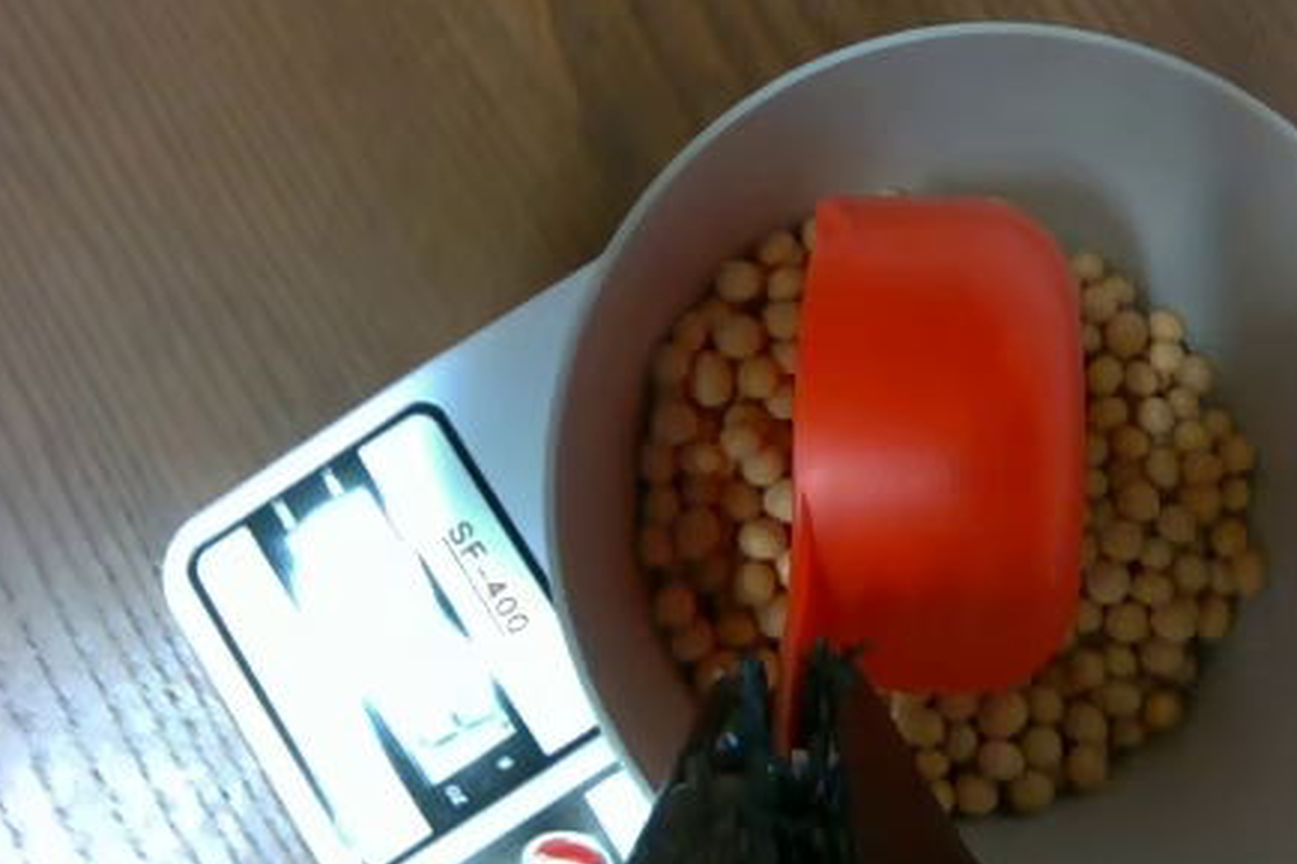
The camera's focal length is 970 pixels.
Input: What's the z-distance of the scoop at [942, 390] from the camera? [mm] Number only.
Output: 102
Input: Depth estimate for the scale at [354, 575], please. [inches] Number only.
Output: 6.9
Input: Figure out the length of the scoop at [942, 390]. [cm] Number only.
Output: 5.7
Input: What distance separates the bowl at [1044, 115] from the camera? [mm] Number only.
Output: 139
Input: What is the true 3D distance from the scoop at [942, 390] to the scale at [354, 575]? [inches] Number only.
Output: 4.8
